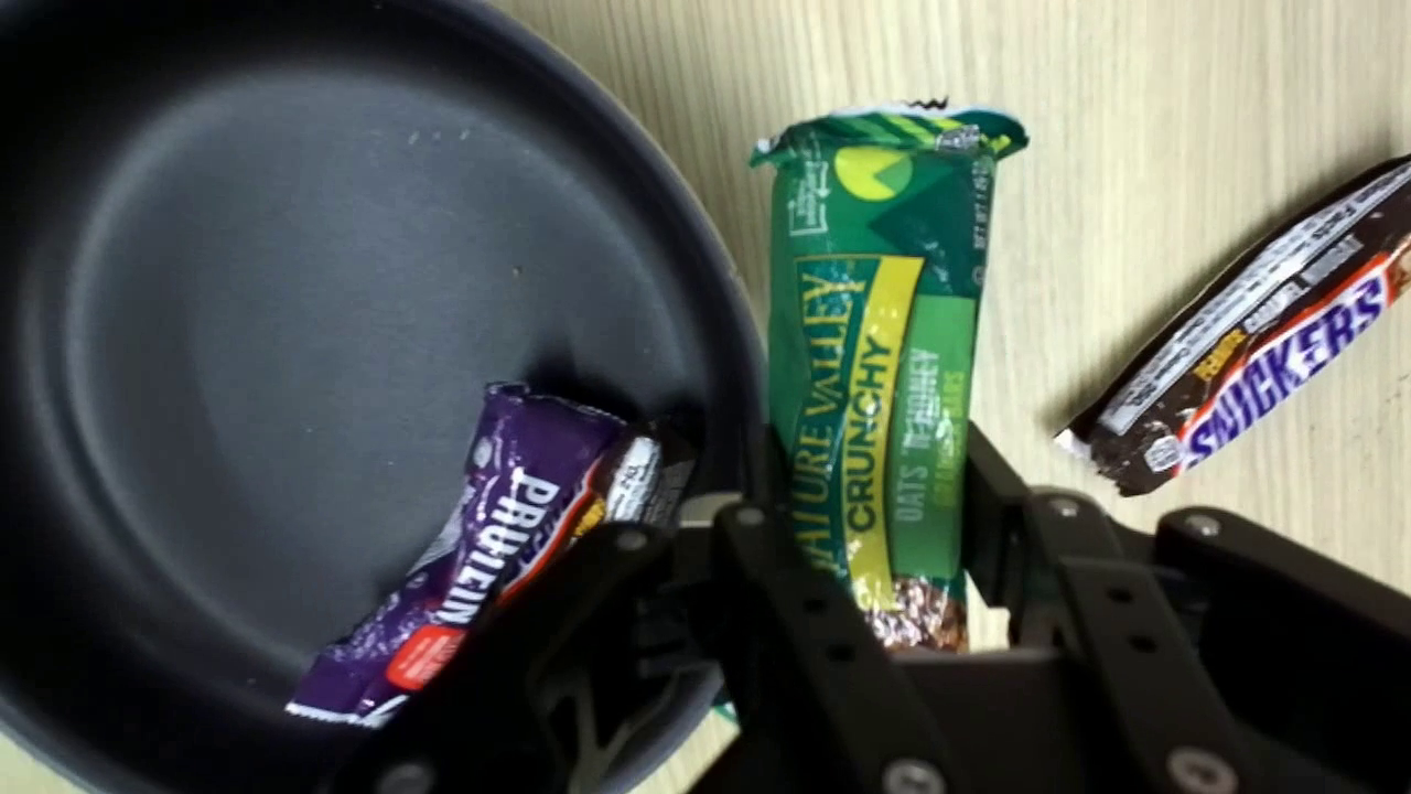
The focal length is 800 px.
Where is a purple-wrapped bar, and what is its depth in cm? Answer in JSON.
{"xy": [541, 452], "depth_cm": 25.6}
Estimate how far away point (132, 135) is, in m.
0.257
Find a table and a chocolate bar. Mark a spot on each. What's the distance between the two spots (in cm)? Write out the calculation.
Table: at (1158, 109), depth: about 24.9 cm
Chocolate bar: at (1269, 331), depth: about 24.7 cm
Offset in the image plane: about 7.6 cm
Depth offset = 24.9 - 24.7 = 0.2 cm
Straight-line distance = sqrt(offset in the image plane^2 + depth offset^2) = sqrt(7.6^2 + 0.2^2) = 7.6 cm
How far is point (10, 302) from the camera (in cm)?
26.7
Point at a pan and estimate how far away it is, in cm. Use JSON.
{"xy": [332, 255], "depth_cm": 27.0}
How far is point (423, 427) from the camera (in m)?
0.286
